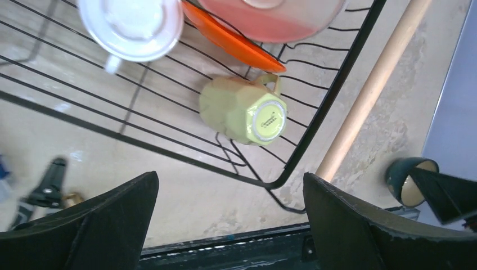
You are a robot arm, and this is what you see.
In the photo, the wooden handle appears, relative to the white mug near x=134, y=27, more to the right.
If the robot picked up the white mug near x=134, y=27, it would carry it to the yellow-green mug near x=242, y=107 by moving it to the right in the frame.
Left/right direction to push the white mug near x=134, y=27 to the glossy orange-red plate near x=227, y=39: right.
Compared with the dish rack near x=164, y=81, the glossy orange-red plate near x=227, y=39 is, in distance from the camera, closer.
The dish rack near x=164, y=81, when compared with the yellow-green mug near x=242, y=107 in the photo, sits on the left.
